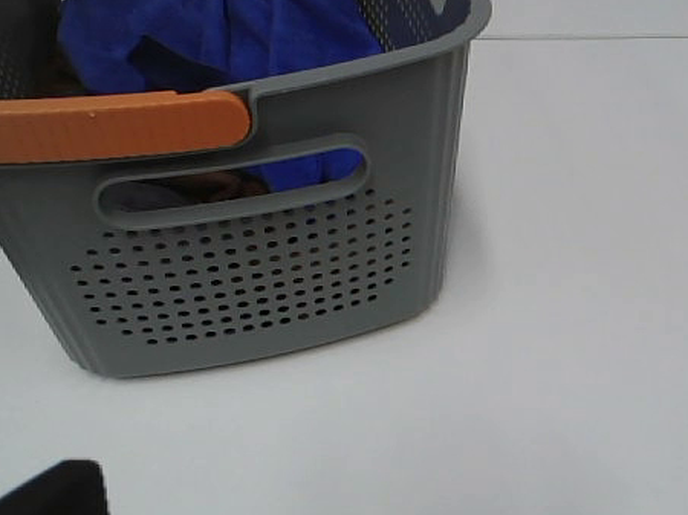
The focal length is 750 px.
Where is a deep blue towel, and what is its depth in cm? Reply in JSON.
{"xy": [311, 29], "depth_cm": 55.2}
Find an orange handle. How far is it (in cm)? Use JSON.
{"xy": [147, 124], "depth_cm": 29.5}
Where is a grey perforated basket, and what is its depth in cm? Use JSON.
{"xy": [259, 277], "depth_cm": 39.2}
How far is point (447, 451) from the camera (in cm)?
41.1
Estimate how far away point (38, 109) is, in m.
0.29
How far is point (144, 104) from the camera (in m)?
0.29
